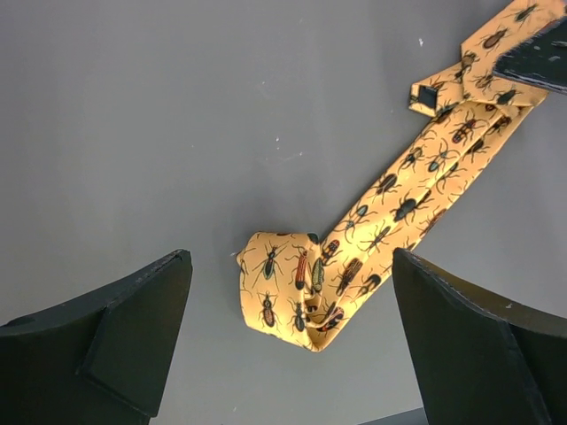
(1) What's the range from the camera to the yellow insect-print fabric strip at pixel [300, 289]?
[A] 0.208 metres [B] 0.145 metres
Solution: A
